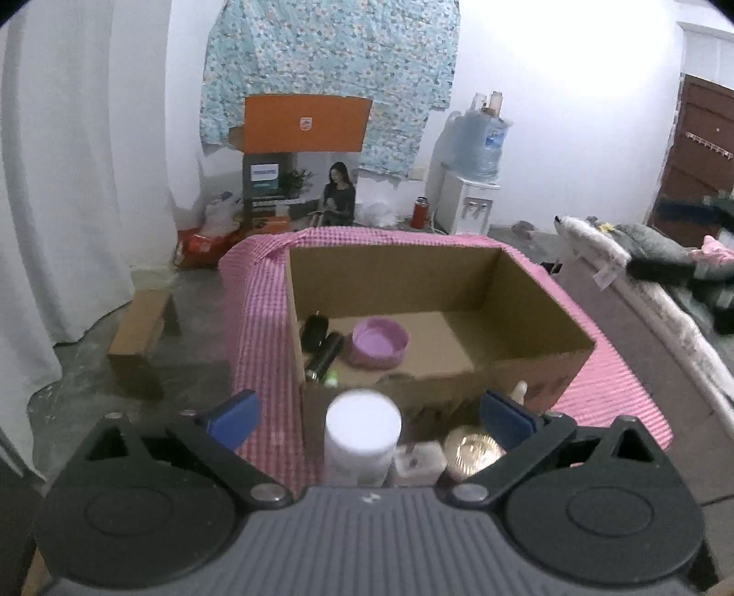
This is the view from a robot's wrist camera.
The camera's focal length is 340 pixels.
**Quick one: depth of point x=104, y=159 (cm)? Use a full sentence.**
Relative to the camera, point x=104, y=159 sits at a depth of 99.1 centimeters.

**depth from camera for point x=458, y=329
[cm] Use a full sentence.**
The image puts point x=458, y=329 at a depth of 47.9 centimeters.

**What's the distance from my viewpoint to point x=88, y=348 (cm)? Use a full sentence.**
Point x=88, y=348 is at a depth of 91.0 centimeters.

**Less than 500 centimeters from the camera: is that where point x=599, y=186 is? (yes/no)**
yes

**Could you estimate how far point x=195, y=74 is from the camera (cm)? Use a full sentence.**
As far as I can tell, point x=195, y=74 is 130.9 centimeters from the camera.

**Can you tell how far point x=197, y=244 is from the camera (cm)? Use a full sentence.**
The camera depth at point x=197, y=244 is 131.9 centimeters.

